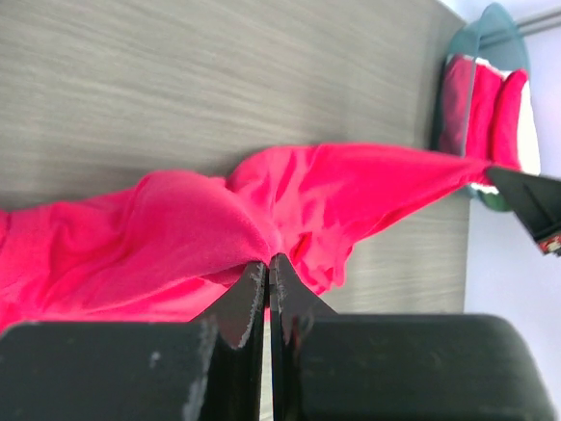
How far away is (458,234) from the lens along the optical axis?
77.1 centimetres

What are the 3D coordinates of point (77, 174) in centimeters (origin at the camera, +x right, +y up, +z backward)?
(-17.5, 3.1, -32.3)

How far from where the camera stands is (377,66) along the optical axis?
58.3 centimetres

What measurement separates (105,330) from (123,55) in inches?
14.57

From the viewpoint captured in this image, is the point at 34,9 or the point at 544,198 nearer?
the point at 34,9

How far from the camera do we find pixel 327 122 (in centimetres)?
51.7

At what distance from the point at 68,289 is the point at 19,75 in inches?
6.82

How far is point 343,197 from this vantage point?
0.45 meters

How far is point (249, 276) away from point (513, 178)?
1.201 ft

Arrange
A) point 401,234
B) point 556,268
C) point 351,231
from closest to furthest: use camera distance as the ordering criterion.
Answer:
point 351,231
point 401,234
point 556,268

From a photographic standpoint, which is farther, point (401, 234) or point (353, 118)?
point (401, 234)

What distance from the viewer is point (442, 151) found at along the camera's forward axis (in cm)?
65.4

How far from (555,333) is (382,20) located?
2.161 ft

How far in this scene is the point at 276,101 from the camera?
0.46 meters

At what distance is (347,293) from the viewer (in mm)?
555

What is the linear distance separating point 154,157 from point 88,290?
0.14 m

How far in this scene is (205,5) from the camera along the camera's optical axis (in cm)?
39.5

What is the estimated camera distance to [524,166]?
69.7cm

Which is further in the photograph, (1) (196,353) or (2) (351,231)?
(2) (351,231)

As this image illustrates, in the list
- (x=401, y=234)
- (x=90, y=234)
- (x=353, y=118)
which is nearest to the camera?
(x=90, y=234)

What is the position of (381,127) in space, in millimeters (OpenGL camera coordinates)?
(158, 131, -596)

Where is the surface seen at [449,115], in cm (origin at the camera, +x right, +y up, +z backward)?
(29.5, 16.7, -65.7)

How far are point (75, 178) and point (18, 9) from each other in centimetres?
13.8
